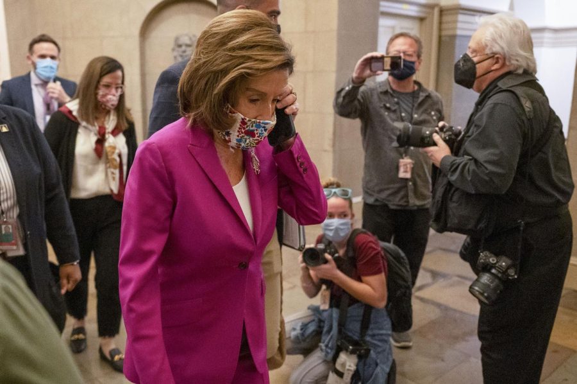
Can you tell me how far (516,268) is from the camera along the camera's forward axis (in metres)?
2.32

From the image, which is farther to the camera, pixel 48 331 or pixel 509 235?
pixel 509 235

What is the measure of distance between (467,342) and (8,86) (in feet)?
13.9

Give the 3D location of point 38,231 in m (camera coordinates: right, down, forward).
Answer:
(-1.10, 0.17, 2.32)

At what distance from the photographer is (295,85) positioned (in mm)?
5707

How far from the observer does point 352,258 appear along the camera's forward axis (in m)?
2.79

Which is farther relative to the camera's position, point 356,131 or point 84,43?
point 84,43

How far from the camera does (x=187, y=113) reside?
4.87ft

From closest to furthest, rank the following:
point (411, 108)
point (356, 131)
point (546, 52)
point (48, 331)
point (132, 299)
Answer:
point (48, 331) → point (132, 299) → point (411, 108) → point (356, 131) → point (546, 52)

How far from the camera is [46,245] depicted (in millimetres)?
2422

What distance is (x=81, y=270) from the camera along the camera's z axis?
3.39 meters

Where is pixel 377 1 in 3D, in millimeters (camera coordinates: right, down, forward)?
(906, -1939, 5391)

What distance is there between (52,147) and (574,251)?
13.1 ft

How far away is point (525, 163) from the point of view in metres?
2.30

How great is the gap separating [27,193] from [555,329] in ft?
12.0

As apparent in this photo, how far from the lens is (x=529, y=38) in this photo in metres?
2.38

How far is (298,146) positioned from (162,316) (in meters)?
0.65

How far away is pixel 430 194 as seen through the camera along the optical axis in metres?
3.71

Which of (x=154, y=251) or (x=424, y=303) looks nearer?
(x=154, y=251)

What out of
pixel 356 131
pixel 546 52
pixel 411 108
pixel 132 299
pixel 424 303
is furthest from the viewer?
pixel 546 52

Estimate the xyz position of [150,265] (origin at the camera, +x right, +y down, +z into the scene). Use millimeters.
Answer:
(-363, 193, 1389)

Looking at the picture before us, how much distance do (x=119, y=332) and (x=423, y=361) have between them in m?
2.11

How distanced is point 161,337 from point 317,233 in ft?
13.7
